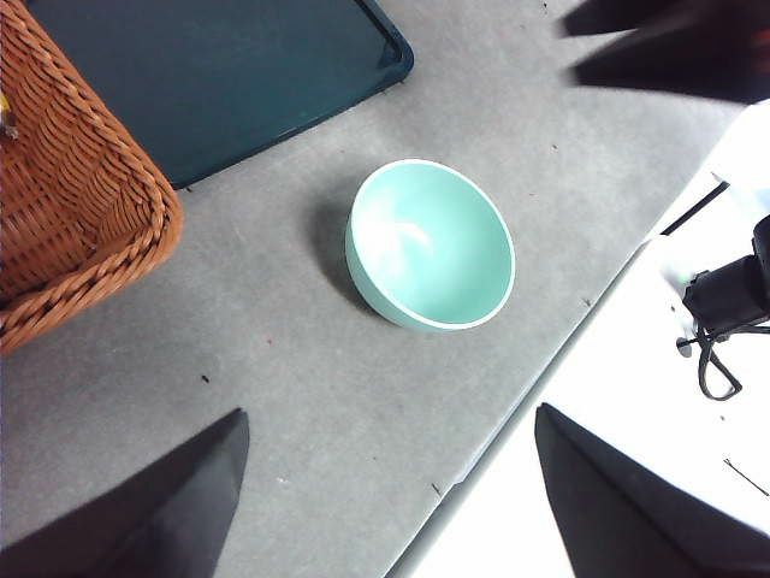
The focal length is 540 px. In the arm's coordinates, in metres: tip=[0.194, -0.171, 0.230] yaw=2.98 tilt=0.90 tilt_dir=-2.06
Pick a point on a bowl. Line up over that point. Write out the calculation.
Bowl: at (432, 245)
Where the gripper would land: (249, 512)
Gap right in the picture: about 0.110 m
Gap up in the picture: about 0.188 m
Picture right, in the arm's axes = (cos(yaw), sin(yaw)) = (cos(2.98), sin(2.98)) = (-0.987, 0.161)
Picture up, in the arm's axes = (-sin(yaw), cos(yaw)) = (-0.161, -0.987)
Move = gap right * picture right + gap up * picture up = 0.110 * (-0.987, 0.161) + 0.188 * (-0.161, -0.987) = (-0.139, -0.168) m
Target = tip + move = (0.194, -0.171) + (-0.139, -0.168) = (0.055, -0.339) m
Distance to move = sqrt((-0.139)^2 + (-0.168)^2) = 0.218 m
Lined up already (within 0.02 m)? 0.218 >= 0.02, so no
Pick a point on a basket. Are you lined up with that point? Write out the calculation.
Basket: at (72, 205)
Where the gripper would land: (249, 512)
Gap right in the picture: about -0.118 m
Gap up in the picture: about 0.149 m
Picture right, in the arm's axes = (cos(yaw), sin(yaw)) = (cos(2.98), sin(2.98)) = (-0.987, 0.161)
Picture up, in the arm's axes = (-sin(yaw), cos(yaw)) = (-0.161, -0.987)
Move = gap right * picture right + gap up * picture up = -0.118 * (-0.987, 0.161) + 0.149 * (-0.161, -0.987) = (0.092, -0.166) m
Target = tip + move = (0.194, -0.171) + (0.092, -0.166) = (0.286, -0.337) m
Distance to move = sqrt(0.092^2 + (-0.166)^2) = 0.190 m
Lined up (within 0.02 m)? 0.190 >= 0.02, so no
